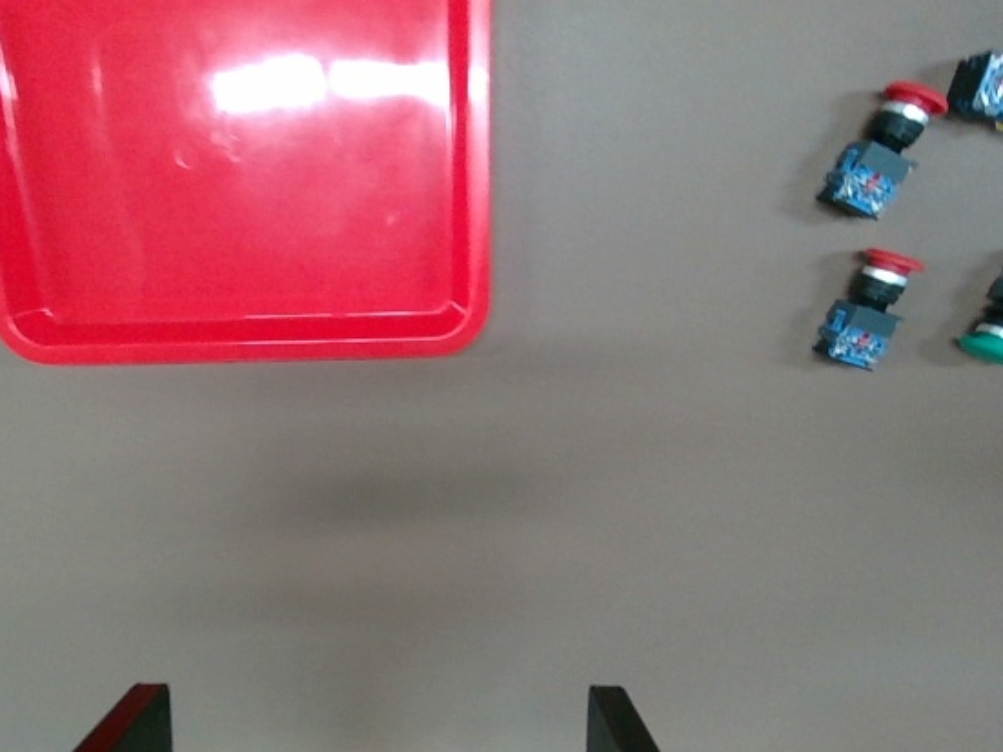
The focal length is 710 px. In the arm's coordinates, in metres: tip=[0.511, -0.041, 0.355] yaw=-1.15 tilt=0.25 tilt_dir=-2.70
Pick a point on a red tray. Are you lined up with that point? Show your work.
Red tray: pixel (237, 334)
Going straight down, the gripper lands at: (407, 360)
Error right in the image ≈ -0.115 m
Error up in the image ≈ 0.019 m
Image right, in the arm's axes = (cos(yaw), sin(yaw)) = (cos(-1.15), sin(-1.15)) = (0.408, -0.913)
Image up, in the arm's axes = (-sin(yaw), cos(yaw)) = (0.913, 0.408)
Move = error right * image right + error up * image up = -0.115 * (0.408, -0.913) + 0.019 * (0.913, 0.408) = (-0.030, 0.113) m
Target = tip + move = (0.511, -0.041) + (-0.030, 0.113) = (0.481, 0.072) m
Length of the move = sqrt((-0.030)^2 + 0.113^2) = 0.117 m
Lined up (within 0.02 m)? 0.117 >= 0.02, so no
